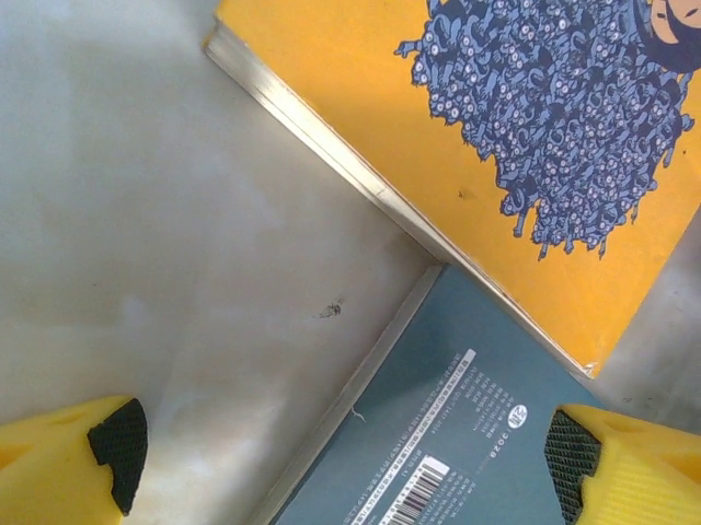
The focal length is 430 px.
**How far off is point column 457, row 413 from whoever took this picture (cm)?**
Maybe 10.9 cm.

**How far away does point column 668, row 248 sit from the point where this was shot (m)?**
I'd estimate 0.132 m.

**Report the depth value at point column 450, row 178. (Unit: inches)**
Roughly 3.7 in.

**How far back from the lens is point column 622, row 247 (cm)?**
Its depth is about 12.3 cm.

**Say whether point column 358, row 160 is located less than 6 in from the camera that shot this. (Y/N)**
Y.

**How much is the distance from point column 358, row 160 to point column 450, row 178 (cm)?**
Roughly 2.2 cm in a straight line.

